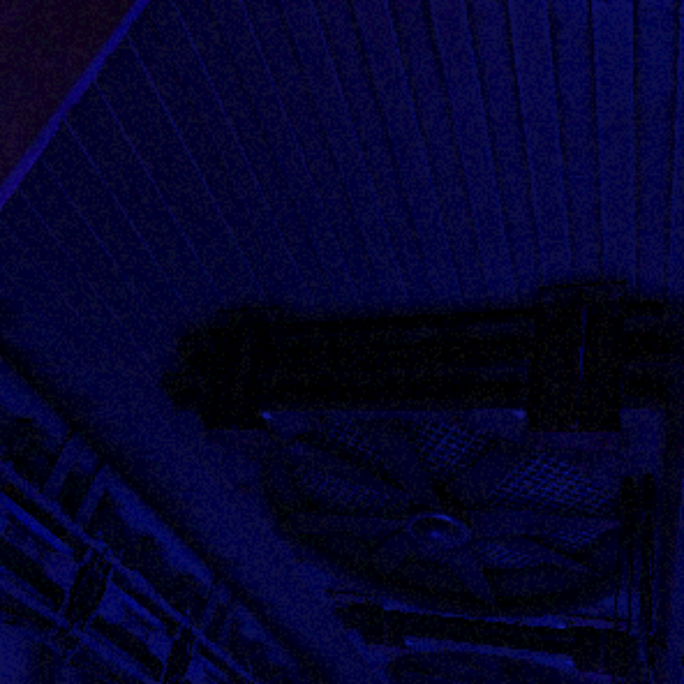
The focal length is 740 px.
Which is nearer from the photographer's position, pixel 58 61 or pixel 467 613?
pixel 58 61

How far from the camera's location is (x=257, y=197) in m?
7.27

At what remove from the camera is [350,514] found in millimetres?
9273

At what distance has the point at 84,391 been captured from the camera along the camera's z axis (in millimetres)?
10577

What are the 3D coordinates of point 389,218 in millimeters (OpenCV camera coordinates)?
(420, -1029, 7061)

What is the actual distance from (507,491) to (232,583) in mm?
8301

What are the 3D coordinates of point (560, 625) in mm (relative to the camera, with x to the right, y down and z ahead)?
(3035, 3945, 9711)

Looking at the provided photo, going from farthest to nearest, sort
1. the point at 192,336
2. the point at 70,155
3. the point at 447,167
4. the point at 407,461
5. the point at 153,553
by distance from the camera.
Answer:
the point at 153,553 > the point at 192,336 > the point at 407,461 > the point at 70,155 > the point at 447,167

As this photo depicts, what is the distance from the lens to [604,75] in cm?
571

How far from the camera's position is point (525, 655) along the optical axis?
35.6ft

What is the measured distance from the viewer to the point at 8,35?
3.25 meters

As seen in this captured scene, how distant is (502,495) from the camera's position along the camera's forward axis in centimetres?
864

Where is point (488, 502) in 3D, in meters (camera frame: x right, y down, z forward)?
(1.78, 1.99, 8.79)

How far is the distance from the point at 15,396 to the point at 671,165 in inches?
339

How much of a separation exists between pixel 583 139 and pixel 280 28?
2411 mm

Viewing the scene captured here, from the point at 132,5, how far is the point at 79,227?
4.51 metres

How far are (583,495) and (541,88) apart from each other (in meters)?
4.54

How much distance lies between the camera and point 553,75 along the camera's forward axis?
580 cm

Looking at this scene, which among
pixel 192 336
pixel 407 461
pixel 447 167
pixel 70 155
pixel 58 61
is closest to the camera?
pixel 58 61

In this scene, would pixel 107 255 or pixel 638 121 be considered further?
pixel 107 255

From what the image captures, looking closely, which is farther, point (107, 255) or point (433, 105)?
point (107, 255)

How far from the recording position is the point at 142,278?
8.49 meters

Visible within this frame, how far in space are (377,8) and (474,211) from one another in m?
1.79
